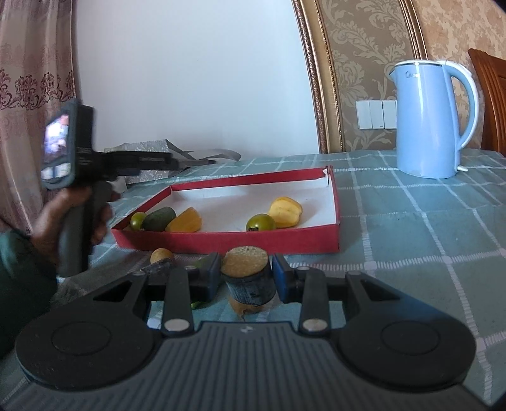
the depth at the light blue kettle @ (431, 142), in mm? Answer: 336 mm
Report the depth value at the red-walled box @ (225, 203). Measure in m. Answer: 0.409 m
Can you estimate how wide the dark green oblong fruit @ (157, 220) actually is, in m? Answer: 0.029 m
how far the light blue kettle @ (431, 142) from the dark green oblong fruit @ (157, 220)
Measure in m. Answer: 0.495 m
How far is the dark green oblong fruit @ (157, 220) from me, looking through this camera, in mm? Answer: 312 mm
